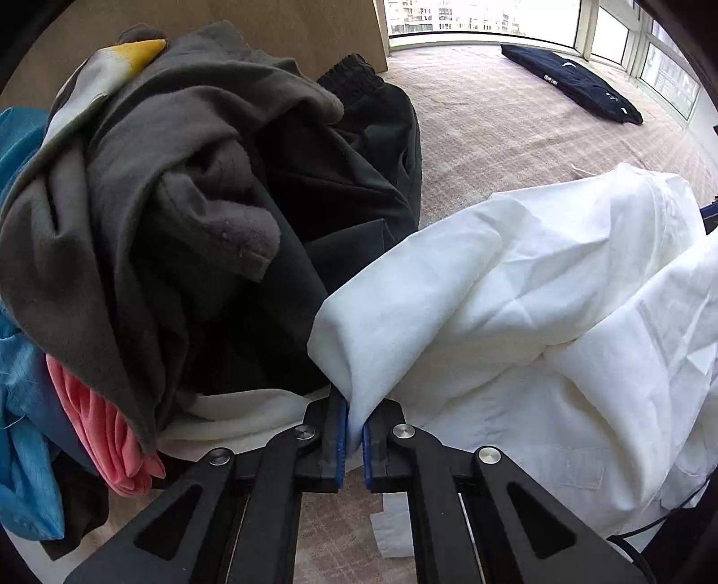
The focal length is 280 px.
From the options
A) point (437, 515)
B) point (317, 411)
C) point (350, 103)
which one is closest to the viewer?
point (437, 515)

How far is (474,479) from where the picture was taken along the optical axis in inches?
2.26

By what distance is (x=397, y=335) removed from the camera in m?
0.097

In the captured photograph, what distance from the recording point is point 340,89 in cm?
21.2

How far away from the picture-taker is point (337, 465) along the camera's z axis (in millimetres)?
63

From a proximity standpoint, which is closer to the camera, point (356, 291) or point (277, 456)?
point (277, 456)

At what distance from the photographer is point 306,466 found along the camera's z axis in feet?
0.201

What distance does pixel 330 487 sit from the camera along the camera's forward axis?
0.192 ft

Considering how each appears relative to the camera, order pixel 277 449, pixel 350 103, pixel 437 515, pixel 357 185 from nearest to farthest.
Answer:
1. pixel 437 515
2. pixel 277 449
3. pixel 357 185
4. pixel 350 103

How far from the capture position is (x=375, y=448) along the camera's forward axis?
7.1 cm

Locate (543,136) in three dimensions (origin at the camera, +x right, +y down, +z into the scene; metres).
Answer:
(0.252, -0.223, 0.256)

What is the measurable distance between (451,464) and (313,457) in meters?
0.038

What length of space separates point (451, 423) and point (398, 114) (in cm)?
24.2

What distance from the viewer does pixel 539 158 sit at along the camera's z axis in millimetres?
238

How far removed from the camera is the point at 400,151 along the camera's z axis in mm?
197

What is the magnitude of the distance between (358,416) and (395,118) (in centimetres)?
23.2

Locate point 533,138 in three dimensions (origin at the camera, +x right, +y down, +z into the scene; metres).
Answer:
(0.229, -0.213, 0.255)

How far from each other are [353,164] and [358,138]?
76 mm

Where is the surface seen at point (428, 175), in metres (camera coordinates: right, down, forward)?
(0.072, -0.125, 0.244)

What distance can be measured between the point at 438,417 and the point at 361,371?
0.075 meters

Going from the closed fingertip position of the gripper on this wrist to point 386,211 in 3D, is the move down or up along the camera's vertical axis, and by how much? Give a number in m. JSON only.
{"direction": "up", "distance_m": 0.089}

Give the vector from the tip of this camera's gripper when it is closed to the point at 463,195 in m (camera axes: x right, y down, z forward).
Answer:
(0.099, -0.134, 0.096)

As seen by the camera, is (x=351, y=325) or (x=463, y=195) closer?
(x=351, y=325)

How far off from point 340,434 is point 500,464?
1.84 inches

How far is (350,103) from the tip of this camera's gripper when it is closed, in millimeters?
239

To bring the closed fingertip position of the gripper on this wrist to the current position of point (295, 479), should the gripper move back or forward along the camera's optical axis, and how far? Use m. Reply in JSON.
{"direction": "back", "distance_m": 0.073}

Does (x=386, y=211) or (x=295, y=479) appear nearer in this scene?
(x=295, y=479)
